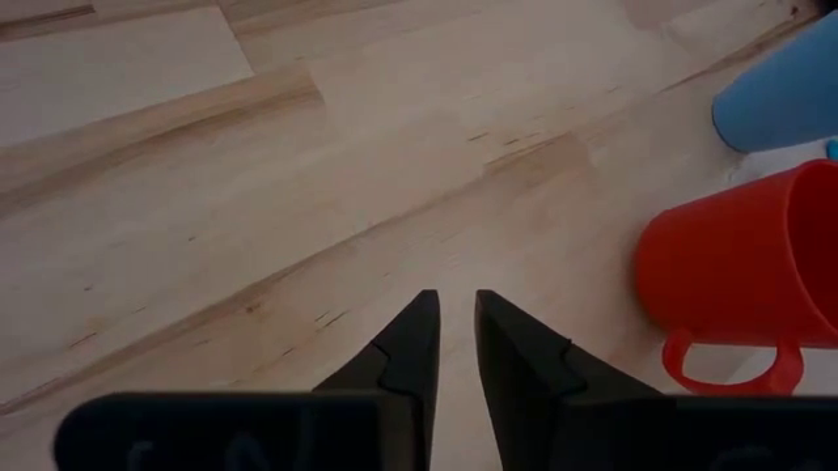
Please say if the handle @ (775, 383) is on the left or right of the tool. right
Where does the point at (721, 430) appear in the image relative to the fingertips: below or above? Below
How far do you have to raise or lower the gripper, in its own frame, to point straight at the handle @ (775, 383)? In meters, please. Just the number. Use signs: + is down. 0.06
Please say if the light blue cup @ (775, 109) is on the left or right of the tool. right
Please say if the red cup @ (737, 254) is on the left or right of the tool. right
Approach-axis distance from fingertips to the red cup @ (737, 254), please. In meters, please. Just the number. 0.08
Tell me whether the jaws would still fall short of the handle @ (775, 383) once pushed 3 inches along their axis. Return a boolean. False
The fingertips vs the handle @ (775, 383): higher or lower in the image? Higher
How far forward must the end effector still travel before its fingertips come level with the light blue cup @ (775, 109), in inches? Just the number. 8
